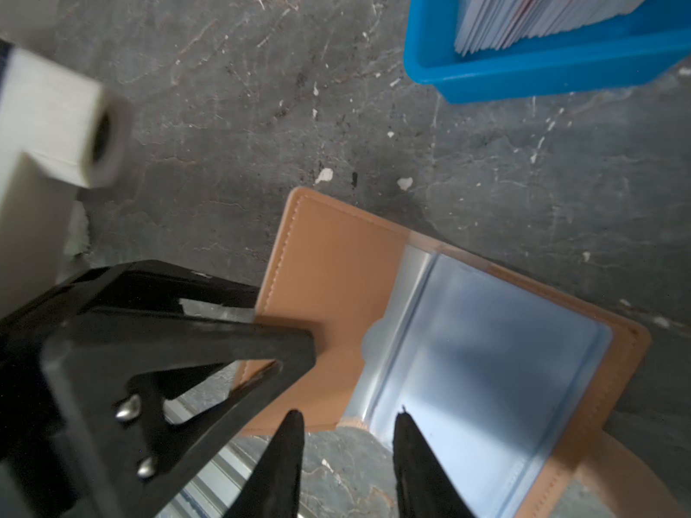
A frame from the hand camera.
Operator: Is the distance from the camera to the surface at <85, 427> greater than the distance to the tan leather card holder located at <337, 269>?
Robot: no
